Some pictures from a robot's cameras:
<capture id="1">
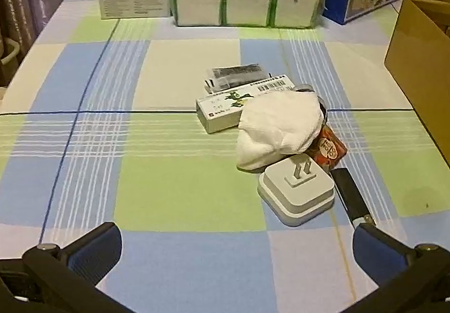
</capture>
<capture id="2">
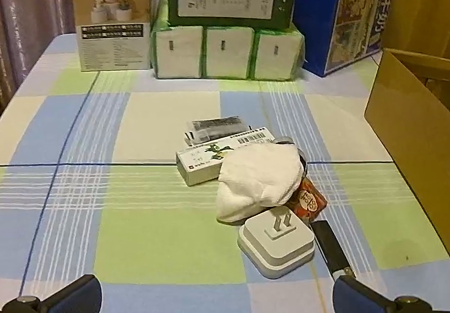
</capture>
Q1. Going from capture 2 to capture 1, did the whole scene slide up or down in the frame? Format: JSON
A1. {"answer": "up"}

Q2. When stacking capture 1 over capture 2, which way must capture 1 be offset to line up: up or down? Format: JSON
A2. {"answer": "down"}

